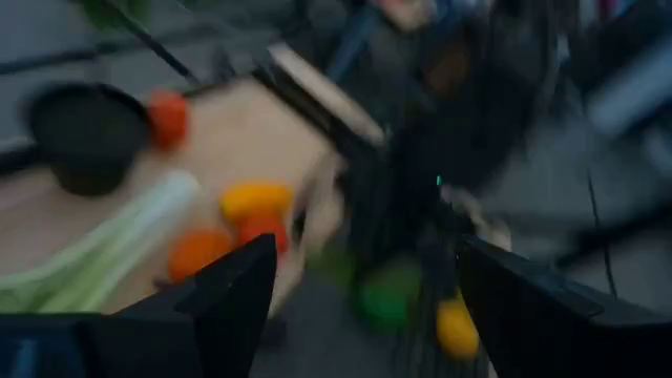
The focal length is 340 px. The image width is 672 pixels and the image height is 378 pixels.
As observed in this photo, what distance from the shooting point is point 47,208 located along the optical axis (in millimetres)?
393

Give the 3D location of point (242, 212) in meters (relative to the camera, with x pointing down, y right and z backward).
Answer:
(0.029, -0.136, -0.480)

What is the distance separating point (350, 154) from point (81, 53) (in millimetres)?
1588

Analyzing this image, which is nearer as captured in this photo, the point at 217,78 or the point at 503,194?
the point at 217,78

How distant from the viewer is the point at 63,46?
153.7cm

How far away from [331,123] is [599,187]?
414.8 cm

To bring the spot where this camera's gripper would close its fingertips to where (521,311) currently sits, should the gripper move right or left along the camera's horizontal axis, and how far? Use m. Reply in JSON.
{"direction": "right", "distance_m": 0.030}

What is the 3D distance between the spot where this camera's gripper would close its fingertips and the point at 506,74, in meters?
0.23

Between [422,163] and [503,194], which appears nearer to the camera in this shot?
[422,163]

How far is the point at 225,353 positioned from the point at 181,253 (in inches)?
13.87

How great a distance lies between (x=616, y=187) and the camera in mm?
3968

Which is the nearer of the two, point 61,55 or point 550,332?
point 550,332

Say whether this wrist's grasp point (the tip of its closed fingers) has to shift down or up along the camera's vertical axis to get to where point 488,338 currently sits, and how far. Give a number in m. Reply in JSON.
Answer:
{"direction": "down", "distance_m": 0.019}

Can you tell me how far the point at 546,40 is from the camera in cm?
29.7

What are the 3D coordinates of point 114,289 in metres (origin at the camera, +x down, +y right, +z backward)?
(0.108, -0.249, -0.376)

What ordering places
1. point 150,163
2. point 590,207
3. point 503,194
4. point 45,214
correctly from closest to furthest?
point 45,214
point 150,163
point 503,194
point 590,207

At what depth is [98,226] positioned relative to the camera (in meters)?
0.41

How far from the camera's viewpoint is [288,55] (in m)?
0.85

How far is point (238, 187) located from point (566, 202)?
11.568 feet

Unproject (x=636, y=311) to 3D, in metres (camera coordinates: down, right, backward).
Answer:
(0.022, 0.054, -0.061)

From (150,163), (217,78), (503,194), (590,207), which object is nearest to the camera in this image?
(150,163)

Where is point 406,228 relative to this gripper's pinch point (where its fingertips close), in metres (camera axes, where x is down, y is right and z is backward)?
(0.016, 0.056, -0.220)

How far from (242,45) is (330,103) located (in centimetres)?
185.3

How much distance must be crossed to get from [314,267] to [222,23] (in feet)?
7.91

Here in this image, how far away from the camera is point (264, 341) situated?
0.42 meters

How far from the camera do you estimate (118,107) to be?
0.42 meters

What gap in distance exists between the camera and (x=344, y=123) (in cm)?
77.5
